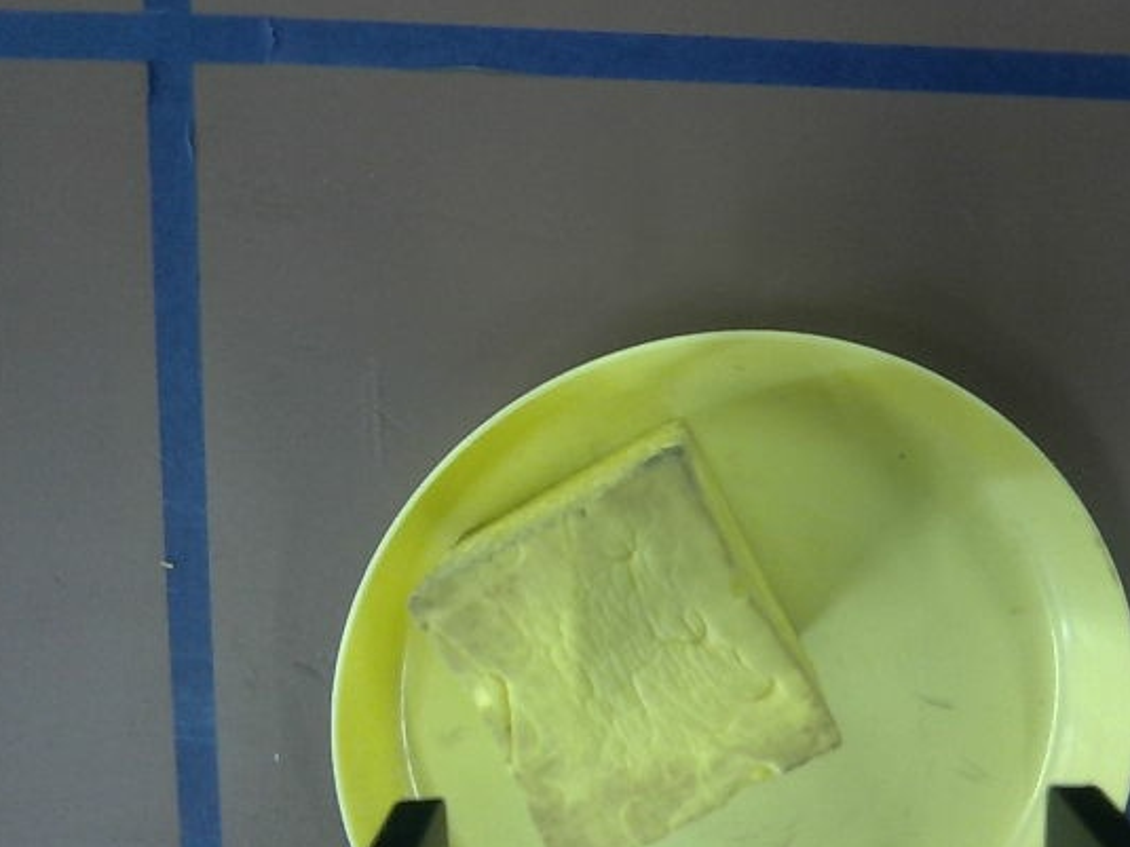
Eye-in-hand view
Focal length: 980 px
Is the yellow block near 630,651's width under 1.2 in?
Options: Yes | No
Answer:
No
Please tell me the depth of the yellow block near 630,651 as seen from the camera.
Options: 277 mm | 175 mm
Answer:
175 mm
